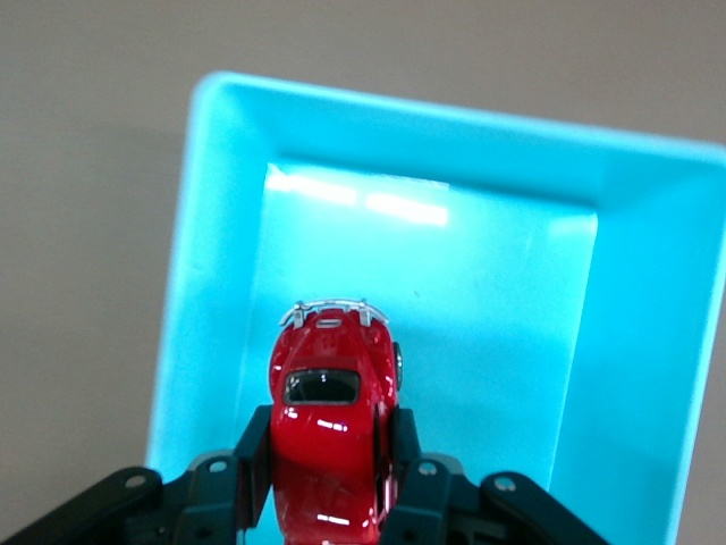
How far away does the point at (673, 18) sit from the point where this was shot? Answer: 28.6 centimetres.
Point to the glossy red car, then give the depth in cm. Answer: (331, 432), 13.0 centimetres
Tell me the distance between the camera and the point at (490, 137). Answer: 21.6 centimetres.
